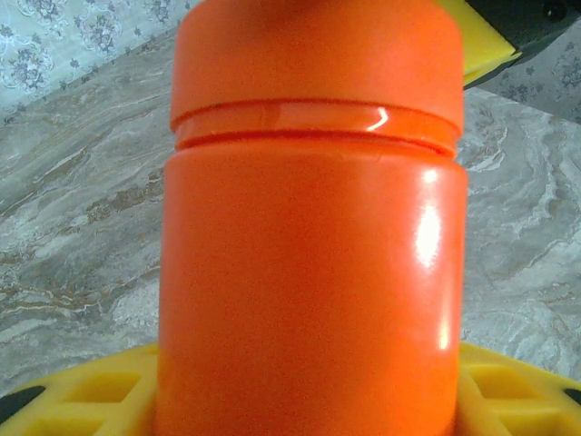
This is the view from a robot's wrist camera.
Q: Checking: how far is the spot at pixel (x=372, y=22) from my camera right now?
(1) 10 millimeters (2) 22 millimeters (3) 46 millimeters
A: 3
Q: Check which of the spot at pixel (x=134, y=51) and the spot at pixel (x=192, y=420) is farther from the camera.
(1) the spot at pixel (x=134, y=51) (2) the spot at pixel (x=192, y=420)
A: 1
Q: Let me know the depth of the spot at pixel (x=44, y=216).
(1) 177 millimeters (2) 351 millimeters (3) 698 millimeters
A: 2
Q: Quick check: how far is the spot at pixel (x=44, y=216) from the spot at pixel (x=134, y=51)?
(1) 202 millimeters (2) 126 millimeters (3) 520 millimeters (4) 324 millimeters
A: 4
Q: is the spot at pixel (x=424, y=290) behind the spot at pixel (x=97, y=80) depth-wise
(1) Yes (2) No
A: 2
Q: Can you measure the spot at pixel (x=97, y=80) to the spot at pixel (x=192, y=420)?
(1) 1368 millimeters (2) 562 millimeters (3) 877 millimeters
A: 2
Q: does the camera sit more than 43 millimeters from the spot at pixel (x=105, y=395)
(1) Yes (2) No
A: 1
